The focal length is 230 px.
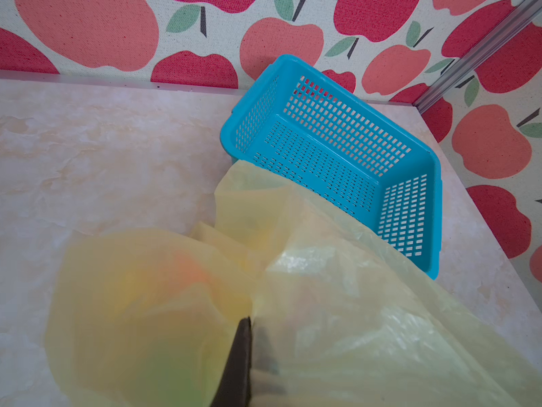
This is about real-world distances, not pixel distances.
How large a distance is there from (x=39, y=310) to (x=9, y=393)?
7.0cm

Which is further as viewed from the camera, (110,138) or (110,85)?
(110,85)

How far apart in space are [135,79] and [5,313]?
39.9 centimetres

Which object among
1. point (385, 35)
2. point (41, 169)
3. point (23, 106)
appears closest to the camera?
point (41, 169)

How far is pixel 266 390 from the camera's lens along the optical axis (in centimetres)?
6.4

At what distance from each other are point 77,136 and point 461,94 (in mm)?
935

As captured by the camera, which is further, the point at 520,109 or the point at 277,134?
the point at 520,109

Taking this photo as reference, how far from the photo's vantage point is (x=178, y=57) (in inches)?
16.51

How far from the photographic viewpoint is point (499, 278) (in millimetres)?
551

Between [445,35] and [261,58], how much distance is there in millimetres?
456

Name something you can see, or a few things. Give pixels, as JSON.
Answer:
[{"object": "teal mesh basket", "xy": [335, 155]}]

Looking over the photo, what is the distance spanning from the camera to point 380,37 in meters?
0.531

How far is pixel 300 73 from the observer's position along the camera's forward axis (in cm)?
43.2

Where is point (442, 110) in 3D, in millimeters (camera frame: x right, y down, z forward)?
(516, -265, 739)

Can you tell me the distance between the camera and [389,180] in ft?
1.664

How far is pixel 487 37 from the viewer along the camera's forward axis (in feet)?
2.004

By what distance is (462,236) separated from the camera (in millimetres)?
564

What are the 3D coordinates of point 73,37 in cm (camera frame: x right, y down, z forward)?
(-32.3, -25.3, 33.6)
